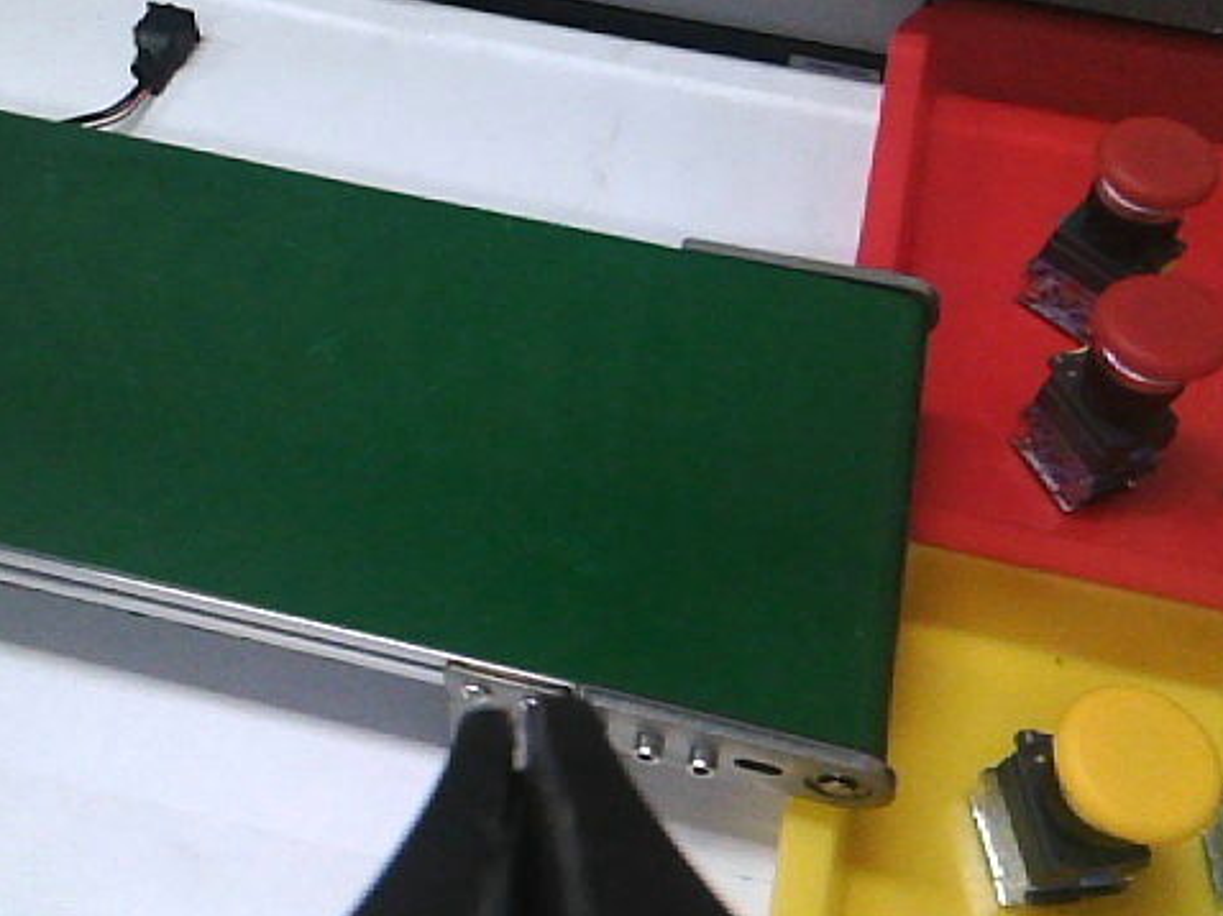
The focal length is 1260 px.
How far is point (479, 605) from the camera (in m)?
0.32
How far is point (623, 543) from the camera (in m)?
0.33
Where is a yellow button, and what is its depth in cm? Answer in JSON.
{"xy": [1137, 768], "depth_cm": 29.3}
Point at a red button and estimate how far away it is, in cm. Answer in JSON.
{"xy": [1155, 162], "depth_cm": 39.7}
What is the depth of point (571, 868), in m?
0.08
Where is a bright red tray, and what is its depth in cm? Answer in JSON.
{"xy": [1001, 90], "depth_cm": 51.1}
